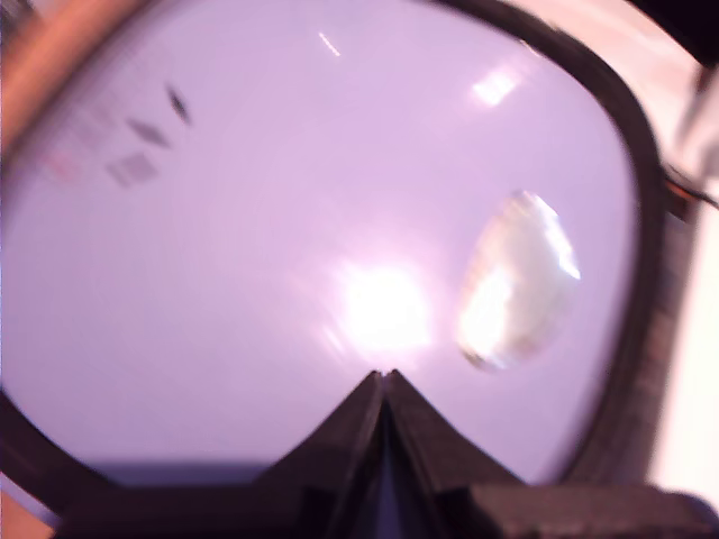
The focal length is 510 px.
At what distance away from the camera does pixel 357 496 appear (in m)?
0.089

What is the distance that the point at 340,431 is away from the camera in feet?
0.319

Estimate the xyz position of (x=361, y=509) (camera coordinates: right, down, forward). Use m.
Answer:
(0.000, 0.044, 0.093)

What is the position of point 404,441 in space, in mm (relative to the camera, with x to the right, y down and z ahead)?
(8, 33, 95)

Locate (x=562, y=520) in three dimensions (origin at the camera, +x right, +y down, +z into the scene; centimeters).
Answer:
(2.0, 2.6, 5.2)

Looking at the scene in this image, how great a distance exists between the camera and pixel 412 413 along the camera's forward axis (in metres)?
0.104

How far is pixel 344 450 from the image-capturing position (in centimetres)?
9.0

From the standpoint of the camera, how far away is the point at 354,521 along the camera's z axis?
87mm

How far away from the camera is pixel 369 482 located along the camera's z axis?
0.101m

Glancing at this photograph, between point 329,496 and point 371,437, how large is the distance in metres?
0.032

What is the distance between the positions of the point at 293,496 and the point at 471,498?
0.020 m

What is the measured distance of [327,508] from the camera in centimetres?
6.8

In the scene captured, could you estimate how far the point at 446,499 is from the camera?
0.219 ft

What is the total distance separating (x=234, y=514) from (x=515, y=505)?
3.0cm

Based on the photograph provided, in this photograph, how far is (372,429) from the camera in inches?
4.02
